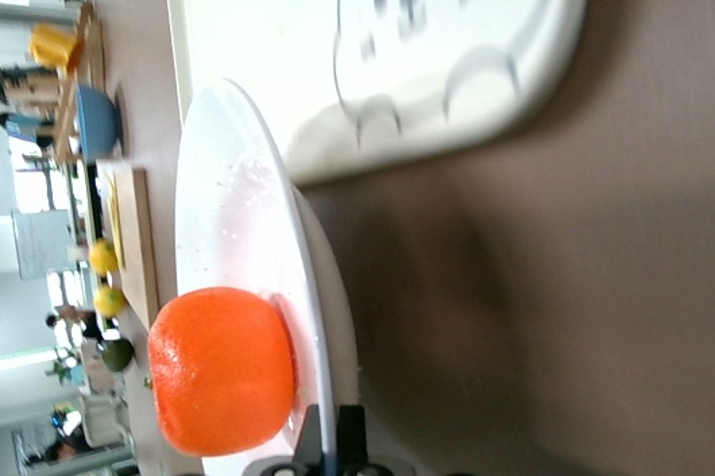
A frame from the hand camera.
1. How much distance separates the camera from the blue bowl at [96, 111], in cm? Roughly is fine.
89 centimeters
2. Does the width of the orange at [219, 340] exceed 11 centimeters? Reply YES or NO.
NO
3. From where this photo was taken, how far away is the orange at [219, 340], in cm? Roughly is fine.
21 centimeters
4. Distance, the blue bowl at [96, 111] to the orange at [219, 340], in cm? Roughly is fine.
84 centimeters
